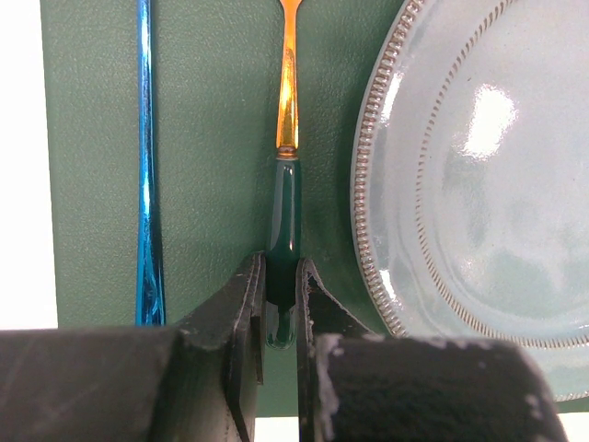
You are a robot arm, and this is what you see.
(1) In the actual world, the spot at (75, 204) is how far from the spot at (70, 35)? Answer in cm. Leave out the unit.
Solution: 5.9
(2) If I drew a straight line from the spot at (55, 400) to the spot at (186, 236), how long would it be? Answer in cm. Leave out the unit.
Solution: 11.8
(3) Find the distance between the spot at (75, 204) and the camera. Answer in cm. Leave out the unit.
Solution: 13.5
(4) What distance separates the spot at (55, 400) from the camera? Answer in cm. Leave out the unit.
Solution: 3.0
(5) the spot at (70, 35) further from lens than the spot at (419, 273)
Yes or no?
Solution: no
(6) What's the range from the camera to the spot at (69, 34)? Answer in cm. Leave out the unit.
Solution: 11.9
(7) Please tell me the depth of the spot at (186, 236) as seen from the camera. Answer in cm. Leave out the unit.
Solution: 14.5
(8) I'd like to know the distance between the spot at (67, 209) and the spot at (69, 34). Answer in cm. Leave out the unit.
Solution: 6.1
